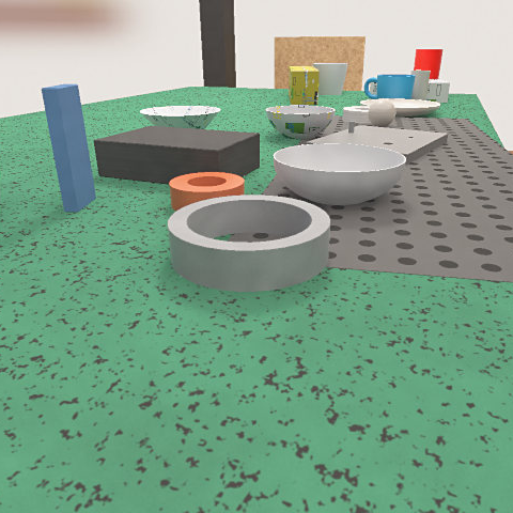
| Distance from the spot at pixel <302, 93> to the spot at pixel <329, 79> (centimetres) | 22.0 |
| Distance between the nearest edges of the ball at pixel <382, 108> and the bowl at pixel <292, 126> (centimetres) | 8.7 |
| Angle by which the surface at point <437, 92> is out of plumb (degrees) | 0 |
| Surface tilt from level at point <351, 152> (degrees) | 81 |
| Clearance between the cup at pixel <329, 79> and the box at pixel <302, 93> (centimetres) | 1.1 |
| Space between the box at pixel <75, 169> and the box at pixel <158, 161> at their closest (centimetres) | 6.1 |
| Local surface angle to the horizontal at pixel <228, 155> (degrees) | 90 |
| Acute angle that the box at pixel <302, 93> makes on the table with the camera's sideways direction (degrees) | 88 |
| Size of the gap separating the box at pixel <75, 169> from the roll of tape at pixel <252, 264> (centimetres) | 11.3 |
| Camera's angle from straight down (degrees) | 66 |
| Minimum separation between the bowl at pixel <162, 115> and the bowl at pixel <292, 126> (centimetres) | 6.3 |
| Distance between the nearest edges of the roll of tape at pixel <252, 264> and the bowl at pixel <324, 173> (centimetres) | 4.1 |
